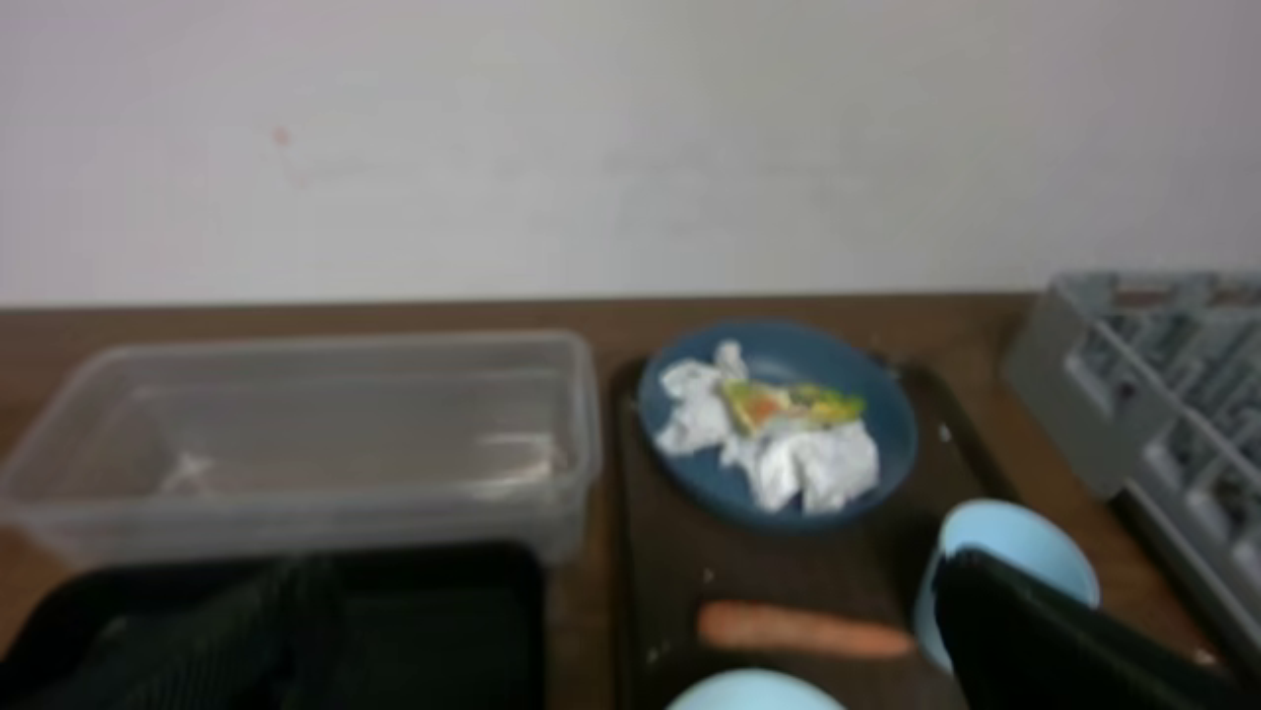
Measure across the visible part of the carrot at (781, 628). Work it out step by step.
Actual span ≈ 12.9 cm
Endpoints: (698, 623), (910, 637)
Span in pixels = √((910 − 698)² + (637 − 623)²) = 212 px
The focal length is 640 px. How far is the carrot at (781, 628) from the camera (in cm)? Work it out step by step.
Depth = focal length × actual span / span in pixels = 640 × 12.9 / 212 = 38.9 cm
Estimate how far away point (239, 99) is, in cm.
49.8
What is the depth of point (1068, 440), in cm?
50.9
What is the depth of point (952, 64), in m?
0.533
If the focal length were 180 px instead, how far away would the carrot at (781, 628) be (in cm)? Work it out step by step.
Depth = focal length × actual span / span in pixels = 180 × 12.9 / 212 = 11.0 cm
